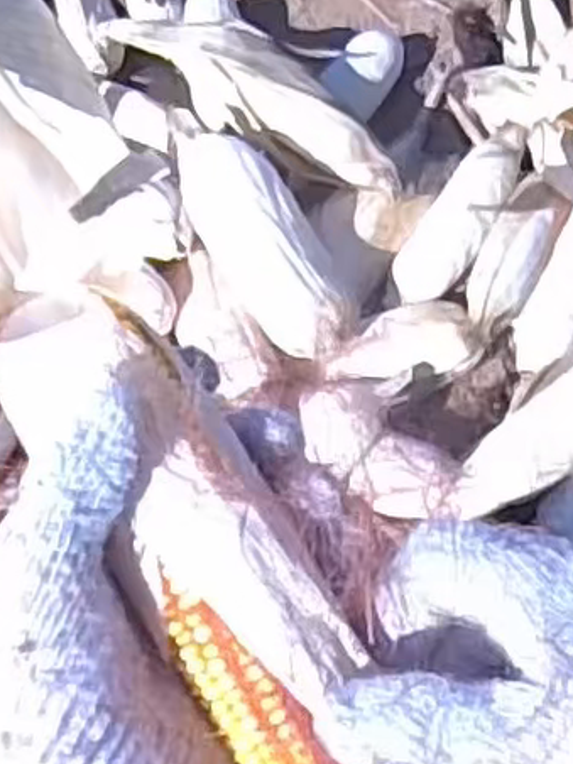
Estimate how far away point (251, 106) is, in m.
0.903
